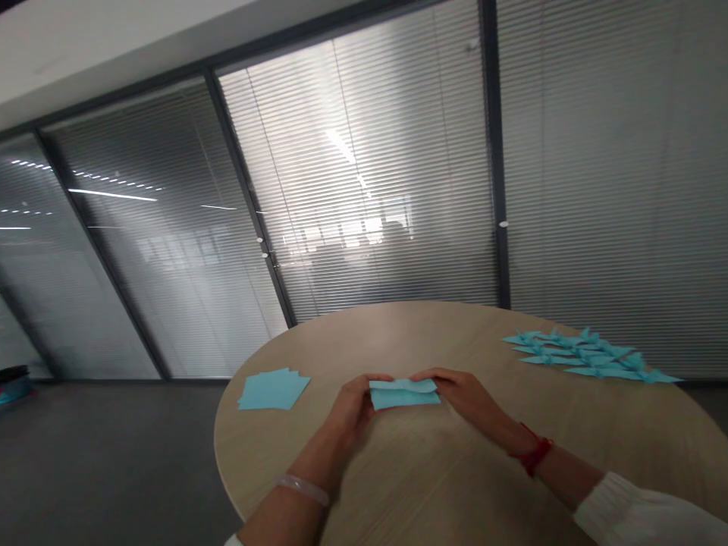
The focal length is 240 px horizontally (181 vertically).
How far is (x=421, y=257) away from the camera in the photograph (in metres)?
1.223

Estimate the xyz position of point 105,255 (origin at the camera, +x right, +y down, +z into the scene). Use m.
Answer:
(-1.707, -0.152, 1.426)

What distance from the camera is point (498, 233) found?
112.1 centimetres

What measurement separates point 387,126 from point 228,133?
0.720 meters

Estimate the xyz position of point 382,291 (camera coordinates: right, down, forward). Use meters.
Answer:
(0.099, 0.135, 1.355)

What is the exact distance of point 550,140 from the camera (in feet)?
3.259

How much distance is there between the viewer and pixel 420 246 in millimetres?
1191

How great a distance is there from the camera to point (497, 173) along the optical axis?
1045 mm

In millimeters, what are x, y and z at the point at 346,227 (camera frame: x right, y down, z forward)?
(-88, -289, 1168)

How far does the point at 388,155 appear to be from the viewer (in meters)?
1.051

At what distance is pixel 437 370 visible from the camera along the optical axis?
396 mm

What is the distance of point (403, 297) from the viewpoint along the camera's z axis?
4.198ft

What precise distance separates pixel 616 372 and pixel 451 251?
775mm

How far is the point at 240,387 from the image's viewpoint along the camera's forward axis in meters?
0.515

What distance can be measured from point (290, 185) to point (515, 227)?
40.67 inches

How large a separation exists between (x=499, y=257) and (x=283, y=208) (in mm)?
1064
